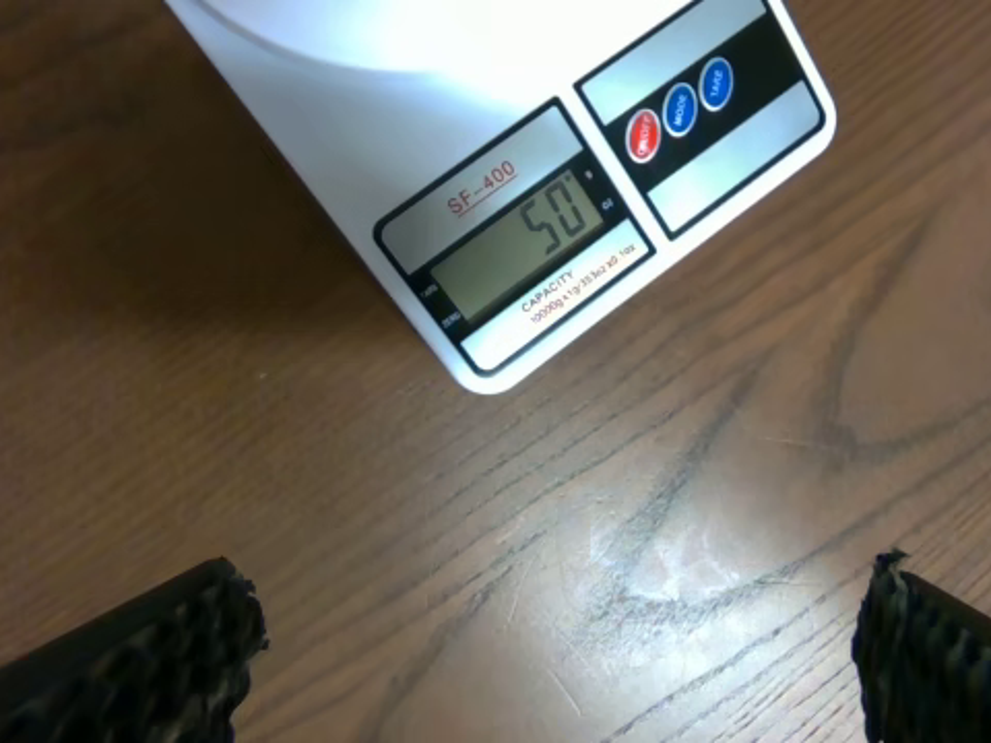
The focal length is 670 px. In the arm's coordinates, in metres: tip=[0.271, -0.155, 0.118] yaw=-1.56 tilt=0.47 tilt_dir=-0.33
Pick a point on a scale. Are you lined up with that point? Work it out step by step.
Scale: pixel (527, 141)
Going straight down, the gripper lands at: (493, 470)
Gap right in the picture ≈ 0.007 m
Gap up in the picture ≈ 0.100 m
Picture right, in the arm's axes = (cos(yaw), sin(yaw)) = (cos(-1.56), sin(-1.56)) = (0.011, -1.000)
Picture up, in the arm's axes = (-sin(yaw), cos(yaw)) = (1.000, 0.011)
Move = gap right × picture right + gap up × picture up = 0.007 × (0.011, -1.000) + 0.100 × (1.000, 0.011) = (0.100, -0.006) m
Target = tip + move = (0.271, -0.155) + (0.100, -0.006) = (0.371, -0.161) m
Length of the move = √(0.100² + (-0.006)²) = 0.100 m
Lined up (within 0.02 m)? 0.100 ≥ 0.02, so no
